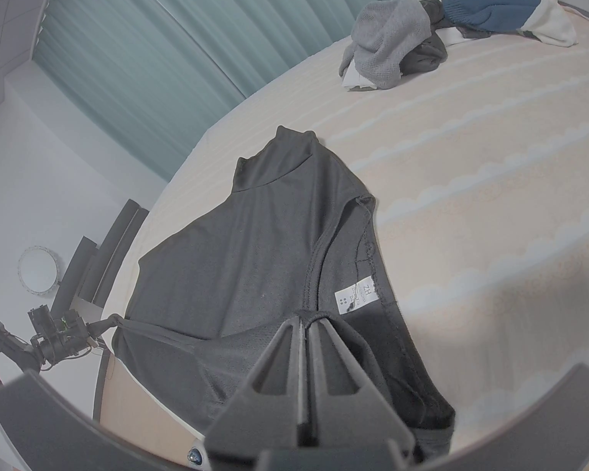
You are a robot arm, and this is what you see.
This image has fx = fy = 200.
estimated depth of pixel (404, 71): 0.23 m
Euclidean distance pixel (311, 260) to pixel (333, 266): 0.02 m
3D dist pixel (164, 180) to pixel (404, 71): 2.85 m
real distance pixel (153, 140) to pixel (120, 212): 0.89 m
